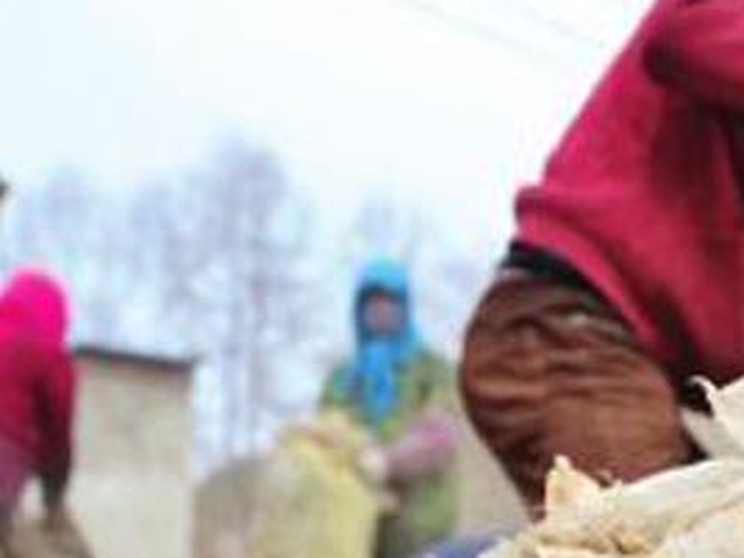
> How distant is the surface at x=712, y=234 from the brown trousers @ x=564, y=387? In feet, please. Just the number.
0.9
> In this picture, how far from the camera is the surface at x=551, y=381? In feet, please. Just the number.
15.1
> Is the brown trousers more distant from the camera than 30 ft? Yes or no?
No.
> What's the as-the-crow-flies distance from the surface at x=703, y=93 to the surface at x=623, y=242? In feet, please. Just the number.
0.8
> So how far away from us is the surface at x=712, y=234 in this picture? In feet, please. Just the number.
15.2
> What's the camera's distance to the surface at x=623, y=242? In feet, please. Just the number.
15.1
